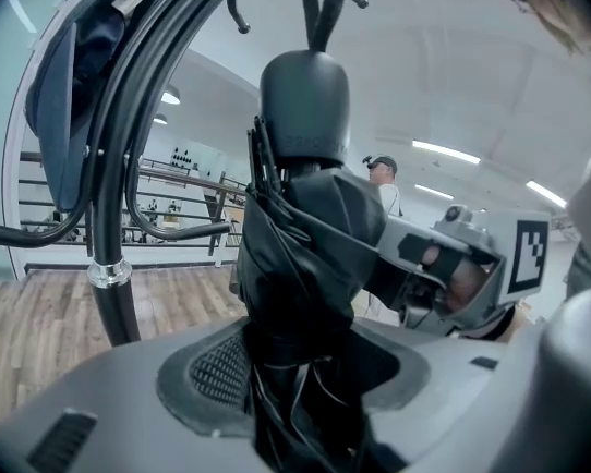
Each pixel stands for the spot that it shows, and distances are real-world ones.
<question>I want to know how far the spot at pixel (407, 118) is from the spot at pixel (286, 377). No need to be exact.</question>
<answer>14 ft</answer>
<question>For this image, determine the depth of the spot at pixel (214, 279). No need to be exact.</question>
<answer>6 ft</answer>
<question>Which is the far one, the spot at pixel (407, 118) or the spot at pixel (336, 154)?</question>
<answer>the spot at pixel (407, 118)</answer>
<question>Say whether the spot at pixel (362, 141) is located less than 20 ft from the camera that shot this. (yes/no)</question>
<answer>yes</answer>
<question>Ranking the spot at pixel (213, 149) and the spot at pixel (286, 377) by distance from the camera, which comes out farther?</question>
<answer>the spot at pixel (213, 149)</answer>
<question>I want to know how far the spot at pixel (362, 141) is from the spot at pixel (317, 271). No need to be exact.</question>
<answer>15 ft</answer>
